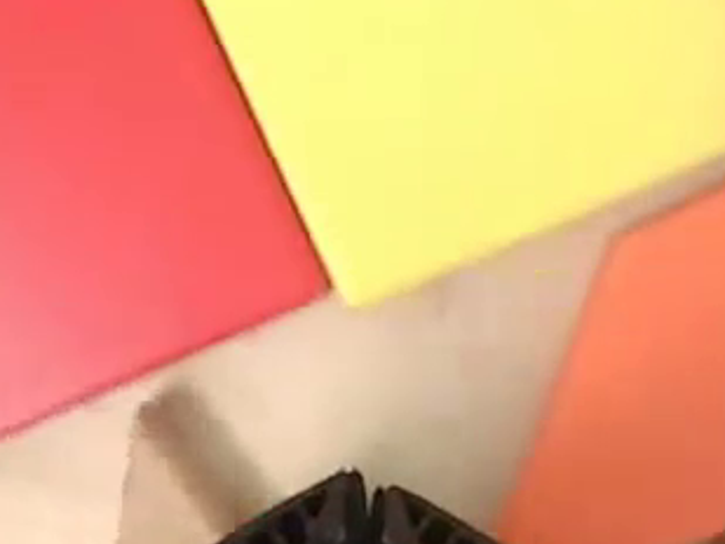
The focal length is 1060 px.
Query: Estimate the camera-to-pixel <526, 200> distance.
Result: Approx. 4.5 in
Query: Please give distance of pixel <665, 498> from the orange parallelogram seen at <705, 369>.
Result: Approx. 0.6 in
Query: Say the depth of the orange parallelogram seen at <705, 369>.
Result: Approx. 4.6 in
